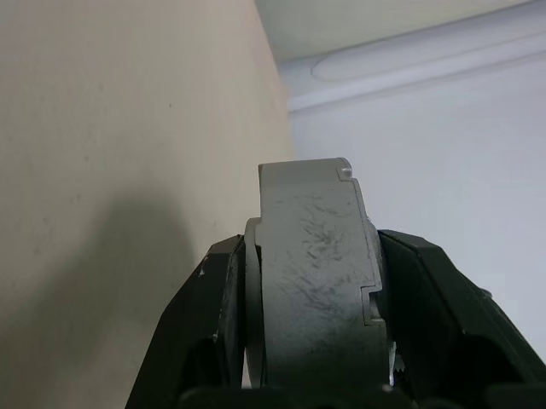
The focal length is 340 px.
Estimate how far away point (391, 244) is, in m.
0.084
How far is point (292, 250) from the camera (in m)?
0.082
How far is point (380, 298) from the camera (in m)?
0.079
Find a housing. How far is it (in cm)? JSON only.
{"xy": [316, 282], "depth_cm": 7.8}
